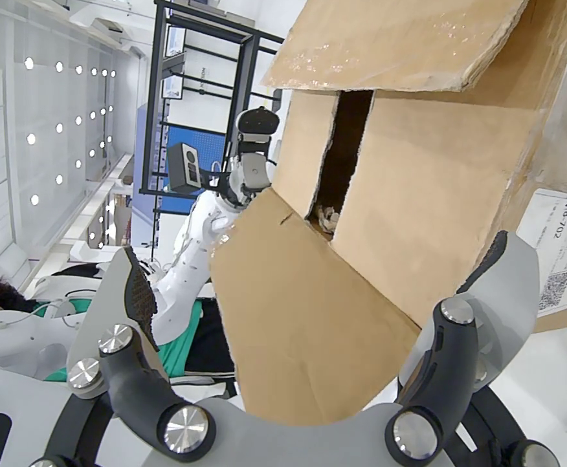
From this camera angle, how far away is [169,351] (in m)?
0.972

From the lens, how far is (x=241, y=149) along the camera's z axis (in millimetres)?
451

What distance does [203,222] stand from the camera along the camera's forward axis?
594mm

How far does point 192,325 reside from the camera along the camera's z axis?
103.9 cm

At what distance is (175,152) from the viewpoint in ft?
1.447

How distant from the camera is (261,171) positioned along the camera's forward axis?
1.505 ft
